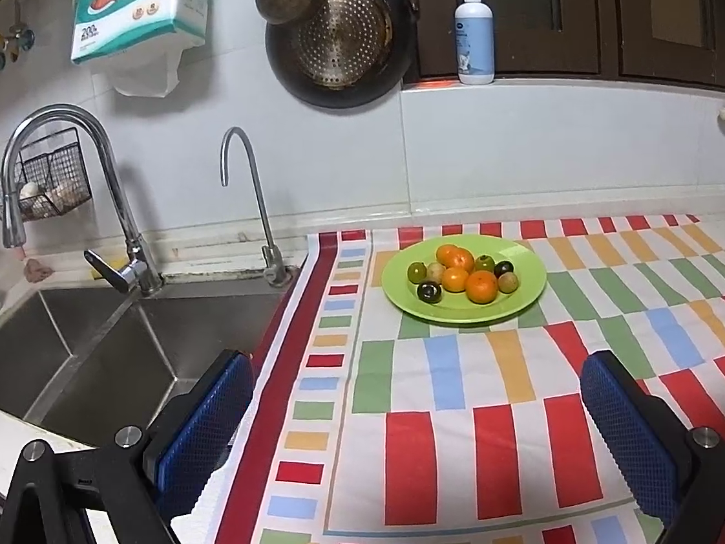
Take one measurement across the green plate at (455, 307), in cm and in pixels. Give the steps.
Physical span ~ 21.8 cm
Opposite edges: (381, 279), (546, 279)
Span in the image = 546 - 381 = 165 px
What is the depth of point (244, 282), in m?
0.614
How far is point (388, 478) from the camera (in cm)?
27.8
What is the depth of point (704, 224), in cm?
61.5
